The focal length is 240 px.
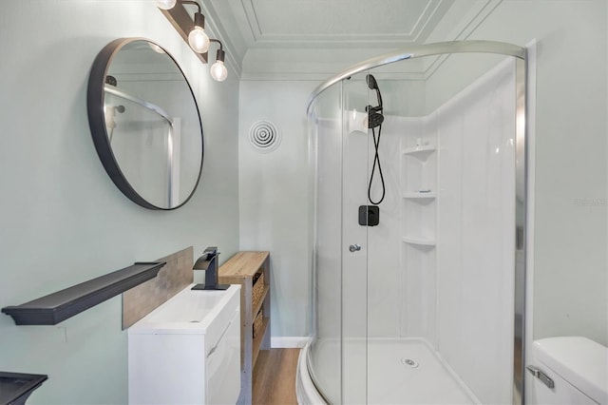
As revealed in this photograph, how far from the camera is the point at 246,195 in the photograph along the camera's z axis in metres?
2.19

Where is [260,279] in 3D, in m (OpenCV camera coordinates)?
(-0.34, 0.59, 1.89)

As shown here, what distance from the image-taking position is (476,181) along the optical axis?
4.75ft

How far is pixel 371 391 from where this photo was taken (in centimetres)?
150

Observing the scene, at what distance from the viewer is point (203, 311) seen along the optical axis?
1180 mm

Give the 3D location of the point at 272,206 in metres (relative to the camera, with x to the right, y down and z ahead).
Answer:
(-0.29, 0.04, 2.18)

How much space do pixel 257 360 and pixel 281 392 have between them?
386 mm

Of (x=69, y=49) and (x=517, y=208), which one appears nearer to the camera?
(x=69, y=49)

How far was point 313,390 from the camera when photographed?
4.87ft

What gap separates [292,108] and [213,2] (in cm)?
90

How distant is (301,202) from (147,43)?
148 centimetres

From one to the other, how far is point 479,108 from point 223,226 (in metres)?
1.82

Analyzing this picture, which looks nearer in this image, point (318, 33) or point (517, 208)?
point (517, 208)

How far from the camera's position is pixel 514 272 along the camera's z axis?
3.82ft

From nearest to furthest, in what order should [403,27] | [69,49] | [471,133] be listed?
1. [69,49]
2. [471,133]
3. [403,27]

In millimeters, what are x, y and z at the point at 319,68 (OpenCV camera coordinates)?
(139, -1180, 2146)

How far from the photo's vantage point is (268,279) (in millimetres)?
2135

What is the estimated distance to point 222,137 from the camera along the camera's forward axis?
1827mm

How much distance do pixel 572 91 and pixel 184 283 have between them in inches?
74.9

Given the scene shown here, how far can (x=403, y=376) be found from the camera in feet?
5.32

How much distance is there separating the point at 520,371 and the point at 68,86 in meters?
2.08

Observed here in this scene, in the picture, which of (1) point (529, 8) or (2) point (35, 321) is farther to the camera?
(1) point (529, 8)

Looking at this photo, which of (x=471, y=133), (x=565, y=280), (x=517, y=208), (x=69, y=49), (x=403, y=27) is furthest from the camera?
(x=403, y=27)
